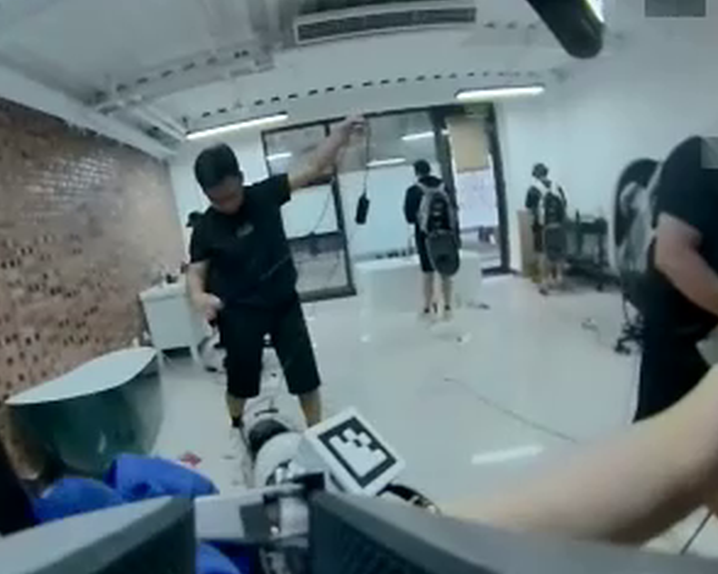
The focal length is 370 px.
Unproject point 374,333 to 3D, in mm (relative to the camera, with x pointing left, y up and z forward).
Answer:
(-168, -465, 3808)

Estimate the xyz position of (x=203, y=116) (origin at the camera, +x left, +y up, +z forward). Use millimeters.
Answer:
(1732, 2107, 3979)

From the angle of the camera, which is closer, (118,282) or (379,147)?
(118,282)

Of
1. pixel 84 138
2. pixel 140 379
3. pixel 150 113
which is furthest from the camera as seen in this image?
pixel 150 113

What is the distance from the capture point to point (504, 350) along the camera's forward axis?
10.377 feet

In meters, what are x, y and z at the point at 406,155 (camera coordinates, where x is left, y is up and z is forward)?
(-0.684, 1.764, 5.076)

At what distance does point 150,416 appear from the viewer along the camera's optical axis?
183.1 centimetres

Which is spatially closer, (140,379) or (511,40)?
(140,379)

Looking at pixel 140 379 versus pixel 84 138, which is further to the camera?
pixel 84 138

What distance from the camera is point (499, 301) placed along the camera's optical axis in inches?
178.18

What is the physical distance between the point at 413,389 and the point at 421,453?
0.707 metres

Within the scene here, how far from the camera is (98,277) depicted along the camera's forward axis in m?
2.348

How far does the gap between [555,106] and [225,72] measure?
13.955 feet

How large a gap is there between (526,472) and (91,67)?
3.736 meters

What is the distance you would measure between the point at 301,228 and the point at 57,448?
3.945m

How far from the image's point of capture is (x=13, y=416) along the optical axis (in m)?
1.247

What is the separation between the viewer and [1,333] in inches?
50.00

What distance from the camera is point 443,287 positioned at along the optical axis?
3.888 m

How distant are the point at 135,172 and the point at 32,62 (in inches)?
66.94

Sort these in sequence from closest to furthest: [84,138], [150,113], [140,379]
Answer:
[140,379]
[84,138]
[150,113]

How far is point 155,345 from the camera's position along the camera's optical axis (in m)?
3.134

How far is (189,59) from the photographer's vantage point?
100.49 inches

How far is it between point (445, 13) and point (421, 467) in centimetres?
312.2
